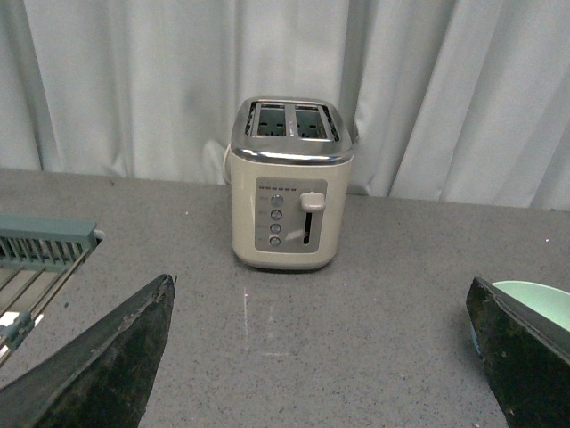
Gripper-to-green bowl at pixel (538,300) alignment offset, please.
Right: 28.0 cm and down: 21.5 cm
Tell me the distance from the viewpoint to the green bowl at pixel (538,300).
About 40.3 cm
